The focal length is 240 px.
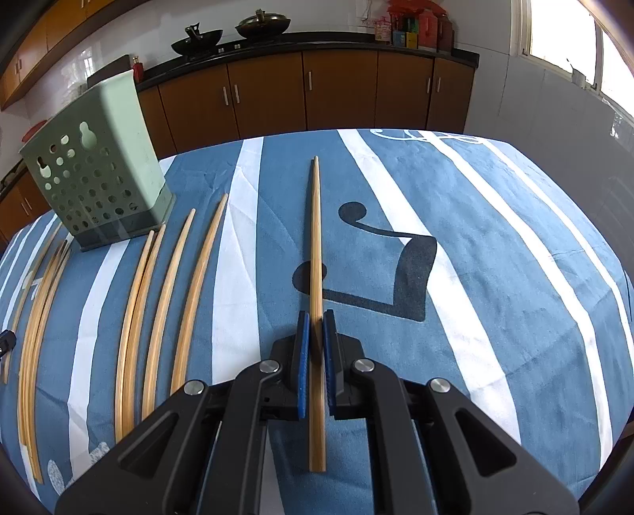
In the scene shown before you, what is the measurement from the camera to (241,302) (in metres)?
0.140

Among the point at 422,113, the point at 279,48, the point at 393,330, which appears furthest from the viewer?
the point at 422,113

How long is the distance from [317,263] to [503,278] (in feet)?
0.455

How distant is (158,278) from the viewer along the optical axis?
0.501ft

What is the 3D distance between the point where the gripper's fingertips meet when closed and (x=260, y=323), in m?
0.033

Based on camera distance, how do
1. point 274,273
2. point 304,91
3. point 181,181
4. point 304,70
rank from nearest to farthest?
point 274,273
point 181,181
point 304,70
point 304,91

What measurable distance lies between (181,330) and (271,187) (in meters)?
0.149

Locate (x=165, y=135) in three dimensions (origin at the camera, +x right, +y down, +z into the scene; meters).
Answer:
(-0.836, -0.670, 1.033)

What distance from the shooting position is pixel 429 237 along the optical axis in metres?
0.172

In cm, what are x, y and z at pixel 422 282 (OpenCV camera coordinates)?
(6.8, 1.6, 14.6)

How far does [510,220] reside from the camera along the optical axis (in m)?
0.187

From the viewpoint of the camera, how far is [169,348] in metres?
0.119

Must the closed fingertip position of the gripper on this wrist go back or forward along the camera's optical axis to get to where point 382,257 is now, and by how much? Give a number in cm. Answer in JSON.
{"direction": "forward", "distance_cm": 3.2}

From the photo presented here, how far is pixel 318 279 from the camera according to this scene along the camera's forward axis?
0.144 m

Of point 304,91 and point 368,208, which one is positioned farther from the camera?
point 304,91

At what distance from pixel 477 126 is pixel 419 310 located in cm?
180.5

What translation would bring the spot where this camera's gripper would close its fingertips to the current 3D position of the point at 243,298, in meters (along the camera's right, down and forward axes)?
(-0.046, -0.011, 0.013)

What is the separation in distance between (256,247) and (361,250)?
73 millimetres

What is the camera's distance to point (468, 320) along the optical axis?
0.411 ft

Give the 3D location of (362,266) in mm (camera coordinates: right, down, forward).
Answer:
(29, 6, 156)

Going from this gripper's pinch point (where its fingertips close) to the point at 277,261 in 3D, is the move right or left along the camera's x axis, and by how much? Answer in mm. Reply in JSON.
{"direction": "left", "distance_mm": 27}

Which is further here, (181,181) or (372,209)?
(181,181)

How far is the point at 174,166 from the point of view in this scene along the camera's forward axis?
26.7cm

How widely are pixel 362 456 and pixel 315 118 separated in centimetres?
142.4

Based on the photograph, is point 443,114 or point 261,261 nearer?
point 261,261

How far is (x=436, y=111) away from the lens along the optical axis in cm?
126.4

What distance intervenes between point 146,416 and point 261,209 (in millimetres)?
174
